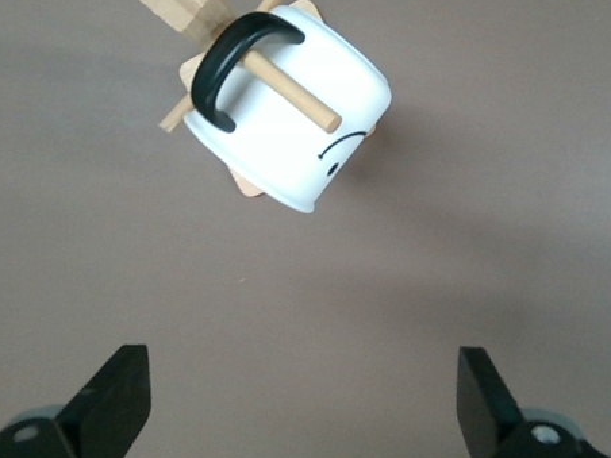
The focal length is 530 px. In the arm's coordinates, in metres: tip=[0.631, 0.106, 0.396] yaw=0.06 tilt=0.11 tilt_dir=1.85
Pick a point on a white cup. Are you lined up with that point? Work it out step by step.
White cup: pixel (276, 147)
Spot straight below the gripper: (337, 243)
Error right in the picture: about -0.024 m
Error up in the picture: about 0.081 m
Picture right, in the arm's axes = (cos(yaw), sin(yaw)) = (cos(0.06), sin(0.06)) = (0.998, 0.060)
Picture up, in the arm's axes = (-sin(yaw), cos(yaw)) = (-0.060, 0.998)
Move = error right * picture right + error up * picture up = -0.024 * (0.998, 0.060) + 0.081 * (-0.060, 0.998) = (-0.029, 0.079) m
New position = tip + move = (0.631, 0.106) + (-0.029, 0.079) = (0.602, 0.185) m
Length of the move = sqrt((-0.029)^2 + 0.079^2) = 0.084 m
Lined up (within 0.02 m)? 0.084 >= 0.02, so no
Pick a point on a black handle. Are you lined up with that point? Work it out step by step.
Black handle: pixel (249, 29)
Spot straight below the gripper: (337, 243)
Error right in the picture: about -0.031 m
Error up in the picture: about 0.133 m
Picture right, in the arm's axes = (cos(yaw), sin(yaw)) = (cos(0.06), sin(0.06)) = (0.998, 0.060)
Picture up, in the arm's axes = (-sin(yaw), cos(yaw)) = (-0.060, 0.998)
Move = error right * picture right + error up * picture up = -0.031 * (0.998, 0.060) + 0.133 * (-0.060, 0.998) = (-0.039, 0.131) m
New position = tip + move = (0.631, 0.106) + (-0.039, 0.131) = (0.592, 0.237) m
Length of the move = sqrt((-0.039)^2 + 0.131^2) = 0.137 m
Lined up (within 0.02 m)? 0.137 >= 0.02, so no
